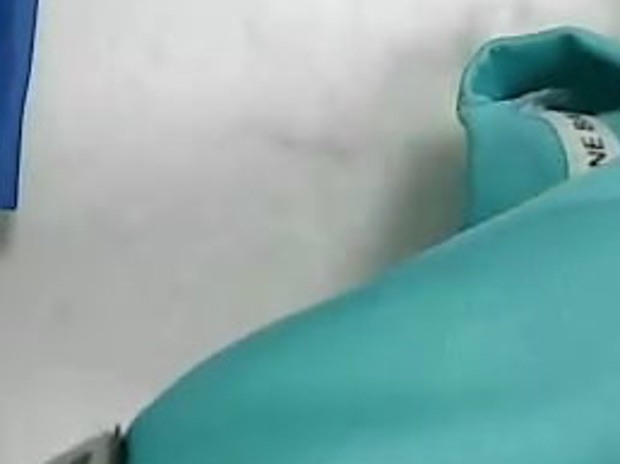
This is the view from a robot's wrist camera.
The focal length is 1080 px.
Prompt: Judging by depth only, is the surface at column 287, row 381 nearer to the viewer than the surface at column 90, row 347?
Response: Yes

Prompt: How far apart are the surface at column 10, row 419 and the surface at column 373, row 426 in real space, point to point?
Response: 6.4 in

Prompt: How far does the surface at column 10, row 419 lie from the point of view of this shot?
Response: 10.1 in

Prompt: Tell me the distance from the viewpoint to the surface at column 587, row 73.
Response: 7.9 in

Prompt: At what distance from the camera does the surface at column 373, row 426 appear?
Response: 4.6 in

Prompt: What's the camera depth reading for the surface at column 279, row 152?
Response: 9.5 in

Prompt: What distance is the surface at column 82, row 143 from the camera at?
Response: 10.0 in

